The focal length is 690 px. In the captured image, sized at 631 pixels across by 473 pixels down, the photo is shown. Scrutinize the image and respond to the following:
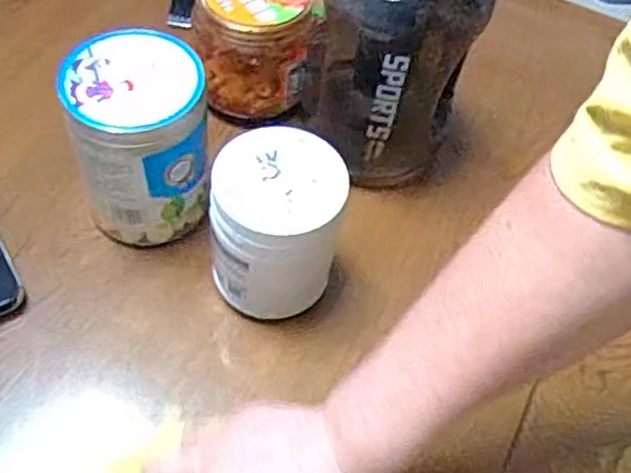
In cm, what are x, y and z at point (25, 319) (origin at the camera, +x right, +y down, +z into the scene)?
(-21.1, 6.1, 48.9)

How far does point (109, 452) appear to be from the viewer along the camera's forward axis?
1.480 ft

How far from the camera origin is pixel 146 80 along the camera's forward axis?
462mm

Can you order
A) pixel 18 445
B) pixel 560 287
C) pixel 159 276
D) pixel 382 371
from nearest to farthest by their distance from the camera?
pixel 560 287, pixel 382 371, pixel 18 445, pixel 159 276

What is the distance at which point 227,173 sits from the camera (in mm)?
452

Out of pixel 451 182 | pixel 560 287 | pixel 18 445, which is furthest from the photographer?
pixel 451 182

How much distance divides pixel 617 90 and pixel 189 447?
0.289 metres

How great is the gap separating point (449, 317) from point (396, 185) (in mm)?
294

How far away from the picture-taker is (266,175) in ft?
1.483

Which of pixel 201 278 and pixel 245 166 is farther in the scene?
pixel 201 278

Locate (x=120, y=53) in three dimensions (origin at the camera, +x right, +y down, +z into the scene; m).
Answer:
(-0.134, -0.126, 0.471)

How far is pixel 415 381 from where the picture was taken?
33.2cm

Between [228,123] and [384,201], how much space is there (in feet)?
0.516

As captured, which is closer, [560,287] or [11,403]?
[560,287]

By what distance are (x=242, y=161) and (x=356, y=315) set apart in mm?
152

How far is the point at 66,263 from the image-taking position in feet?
1.719

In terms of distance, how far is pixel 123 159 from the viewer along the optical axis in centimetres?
45.4

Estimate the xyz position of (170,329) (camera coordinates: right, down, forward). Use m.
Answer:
(-0.108, 0.069, 0.507)

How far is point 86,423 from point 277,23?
1.113 feet

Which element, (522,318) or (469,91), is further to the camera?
(469,91)

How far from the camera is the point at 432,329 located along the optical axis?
1.093 ft

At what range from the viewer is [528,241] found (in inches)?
12.11

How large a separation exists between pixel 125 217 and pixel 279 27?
19.8 cm
